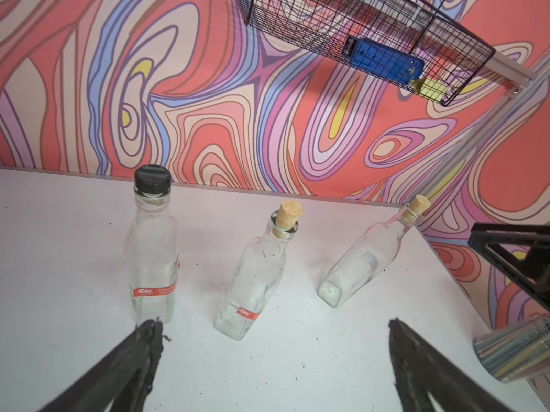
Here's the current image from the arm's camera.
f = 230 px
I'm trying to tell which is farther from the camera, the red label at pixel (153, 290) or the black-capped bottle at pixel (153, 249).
the red label
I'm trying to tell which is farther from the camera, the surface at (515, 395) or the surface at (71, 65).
the surface at (515, 395)
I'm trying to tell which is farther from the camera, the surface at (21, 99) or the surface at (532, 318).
the surface at (532, 318)
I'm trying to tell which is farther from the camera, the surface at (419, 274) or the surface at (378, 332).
the surface at (419, 274)
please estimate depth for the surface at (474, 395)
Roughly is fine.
6cm
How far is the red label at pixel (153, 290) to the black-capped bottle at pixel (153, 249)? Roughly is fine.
7cm
